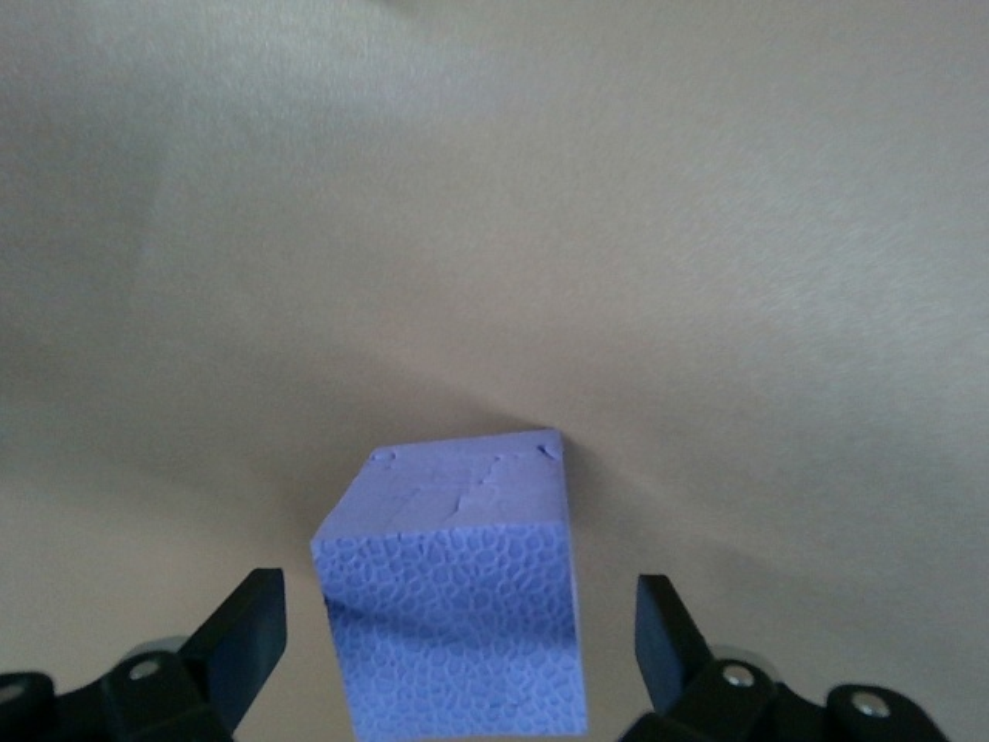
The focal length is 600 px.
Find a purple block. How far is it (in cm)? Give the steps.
Location: (441, 555)
Opposite edges: (326, 603), (573, 581)
Apparent span = √((573 - 326)² + (603 - 581)²) = 248 px
Real span ≈ 5.6 cm
Distance = focal length · real span / apparent span = 600 · 5.6 / 248 = 13.5 cm
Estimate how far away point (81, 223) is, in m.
0.182
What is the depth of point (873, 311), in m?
0.175
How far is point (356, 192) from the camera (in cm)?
17.5
